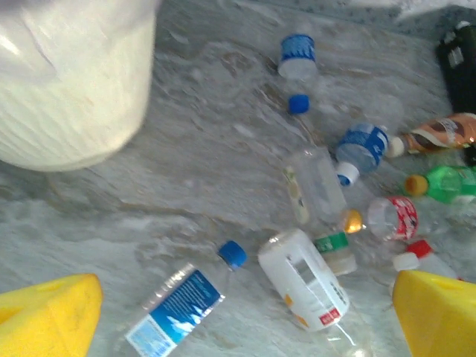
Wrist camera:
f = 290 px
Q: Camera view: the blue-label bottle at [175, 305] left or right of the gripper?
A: Going by the photo, left.
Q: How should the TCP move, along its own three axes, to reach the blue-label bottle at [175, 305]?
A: In the gripper's own frame, the offset from the fingertips to the blue-label bottle at [175, 305] is 6.8 cm to the left, 16.6 cm down and 13.6 cm forward.
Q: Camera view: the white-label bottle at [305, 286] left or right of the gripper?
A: Going by the photo, right.
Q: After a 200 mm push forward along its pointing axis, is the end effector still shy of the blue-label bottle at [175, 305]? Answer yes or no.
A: no
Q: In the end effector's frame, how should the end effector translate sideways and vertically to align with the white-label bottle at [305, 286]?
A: Move the gripper 6.6 cm to the right and 17.0 cm down.
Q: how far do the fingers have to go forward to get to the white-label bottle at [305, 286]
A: Approximately 16.7 cm.
